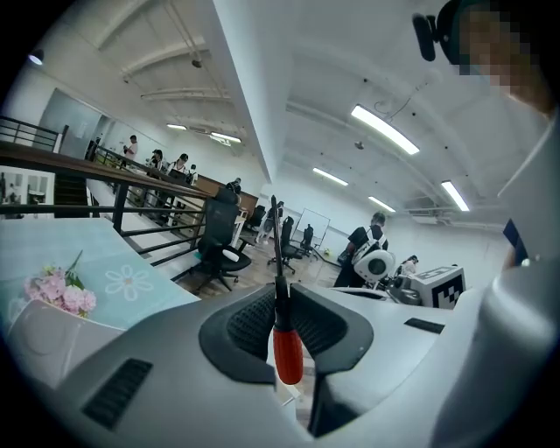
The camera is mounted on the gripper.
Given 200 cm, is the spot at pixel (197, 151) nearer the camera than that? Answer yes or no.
No.
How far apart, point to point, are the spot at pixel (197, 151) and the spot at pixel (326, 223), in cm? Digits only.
639
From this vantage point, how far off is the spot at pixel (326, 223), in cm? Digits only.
535
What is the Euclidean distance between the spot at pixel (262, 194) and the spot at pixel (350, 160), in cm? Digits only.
343
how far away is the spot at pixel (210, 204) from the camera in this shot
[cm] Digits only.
141
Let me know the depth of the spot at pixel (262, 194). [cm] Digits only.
527
